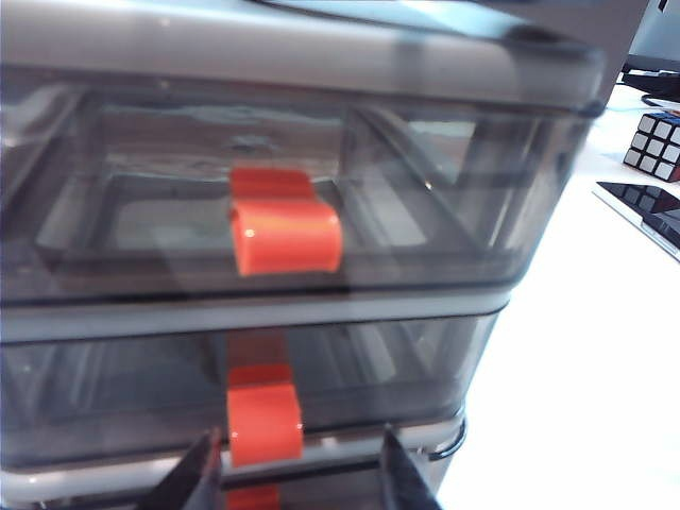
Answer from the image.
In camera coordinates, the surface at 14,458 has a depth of 10.8cm.
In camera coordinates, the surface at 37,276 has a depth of 8.1cm.
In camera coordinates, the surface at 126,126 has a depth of 7.1cm.
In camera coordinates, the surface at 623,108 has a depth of 80.8cm.
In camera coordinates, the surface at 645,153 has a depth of 52.6cm.
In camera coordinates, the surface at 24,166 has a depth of 7.1cm.
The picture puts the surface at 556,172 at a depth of 9.7cm.
